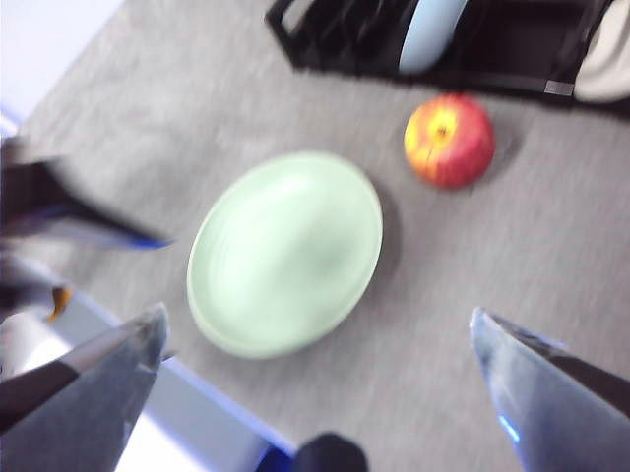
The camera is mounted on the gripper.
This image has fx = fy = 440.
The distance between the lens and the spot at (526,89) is 393 mm.
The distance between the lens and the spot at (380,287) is 381 mm.
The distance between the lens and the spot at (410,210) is 404 mm.
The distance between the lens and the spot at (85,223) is 306 mm.
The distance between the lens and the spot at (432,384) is 330 mm.
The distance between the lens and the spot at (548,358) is 101 mm.
